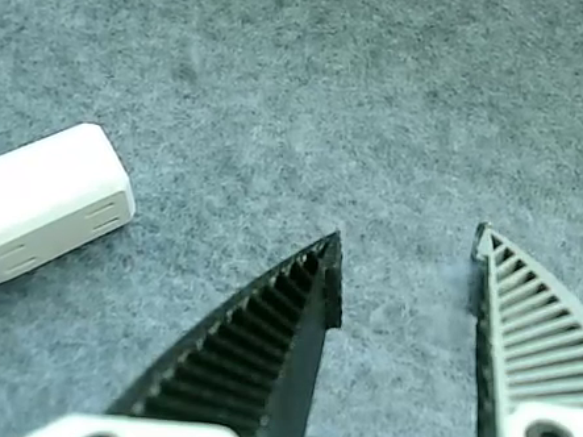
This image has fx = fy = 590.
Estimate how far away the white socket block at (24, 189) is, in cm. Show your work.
True size: about 2.9 cm
Endpoints: (9, 151), (51, 258)
Size in pixels = sqrt((51 - 9)^2 + (258 - 151)^2) = 115 px
Depth = focal length * true size / size in pixels = 590 * 2.9 / 115 = 14.9 cm
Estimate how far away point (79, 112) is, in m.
0.176
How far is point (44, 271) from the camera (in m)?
0.156
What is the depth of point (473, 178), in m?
0.207
